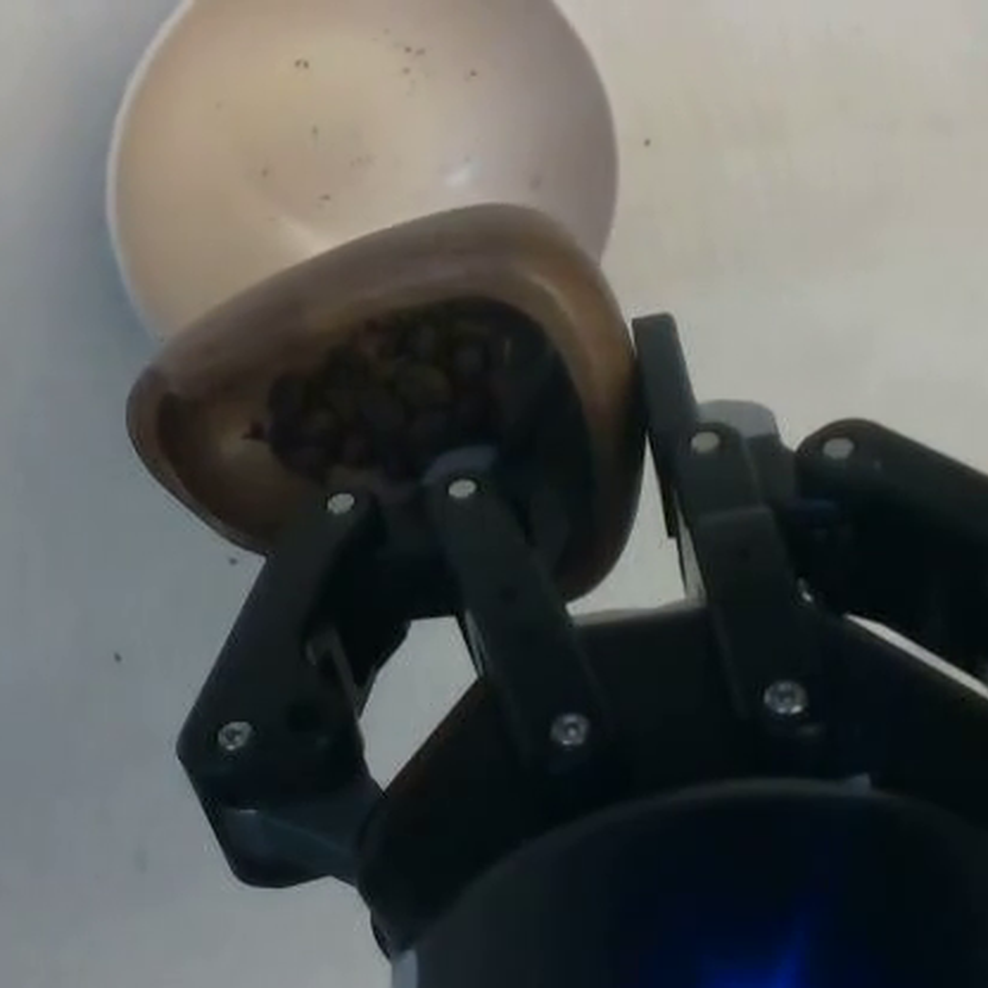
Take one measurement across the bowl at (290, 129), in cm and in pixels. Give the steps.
Physical size ≈ 11.3 cm
Edges: (109, 180), (604, 91)
Apparent size = √((604 − 109)² + (180 − 91)²) = 503 px
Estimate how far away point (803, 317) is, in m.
0.427
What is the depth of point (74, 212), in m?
0.371
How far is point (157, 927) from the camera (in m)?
0.523
